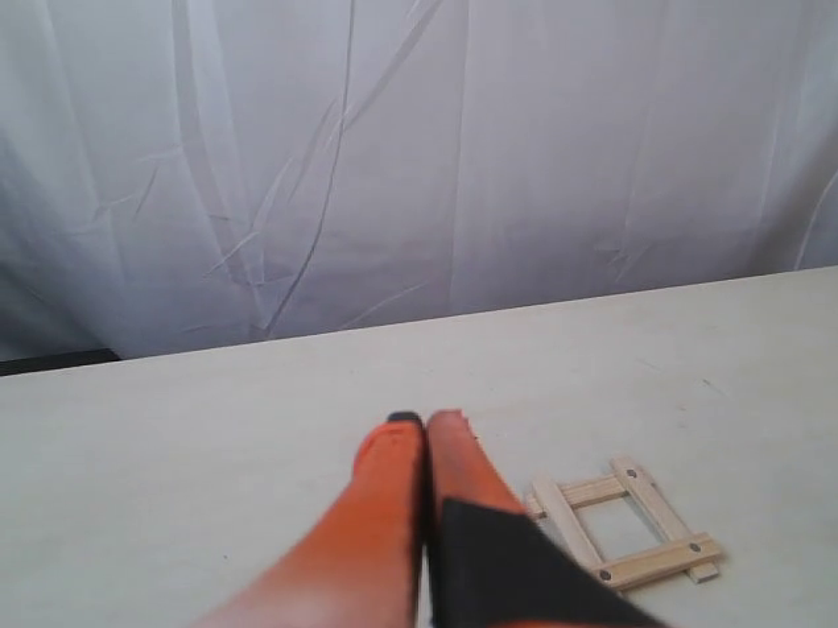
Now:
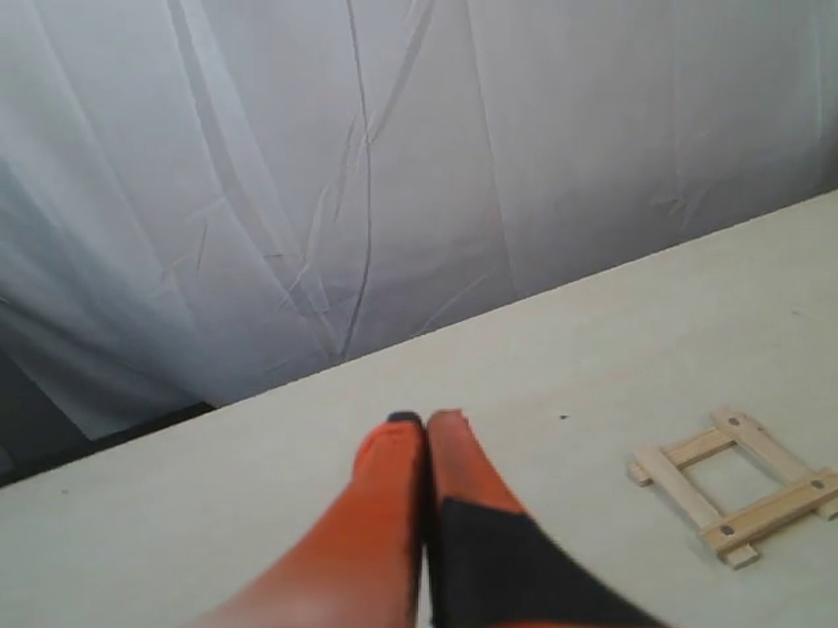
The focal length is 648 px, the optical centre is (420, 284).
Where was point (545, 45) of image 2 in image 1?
[532, 76]
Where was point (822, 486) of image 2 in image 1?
[699, 549]
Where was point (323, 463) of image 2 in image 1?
[228, 438]
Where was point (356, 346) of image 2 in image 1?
[283, 325]
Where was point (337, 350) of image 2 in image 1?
[262, 325]
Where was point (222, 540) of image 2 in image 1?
[106, 497]
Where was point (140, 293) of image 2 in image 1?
[69, 224]
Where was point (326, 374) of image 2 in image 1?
[248, 348]
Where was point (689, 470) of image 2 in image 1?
[581, 511]
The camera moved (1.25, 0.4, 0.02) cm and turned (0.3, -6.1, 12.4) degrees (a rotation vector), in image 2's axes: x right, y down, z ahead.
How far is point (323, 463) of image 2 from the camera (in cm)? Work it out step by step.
In image 1: (228, 438)
Lens distortion: small
With the camera's turn undone = (228, 438) rotated by (-0.3, 6.1, -12.4) degrees = (337, 468)
Shift in x = 337 - 323 = 14 px
Pixels from centre = 337 - 420 = -83 px
Depth = (focal length * move right - pixels from centre * move ahead) / shift = (648 * 1.25 - (-83) * 0.02) / 14 = (810 - (-1.66)) / 14 = 811.66 / 14 = 58.0 cm
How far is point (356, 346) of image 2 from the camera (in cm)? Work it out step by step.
In image 1: (283, 325)
Lens distortion: small
With the camera's turn undone = (283, 325) rotated by (-0.3, 6.1, -12.4) degrees = (365, 348)
Shift in x = 365 - 356 = 9 px, too small to triangulate
Estimated depth: about 86.2 cm
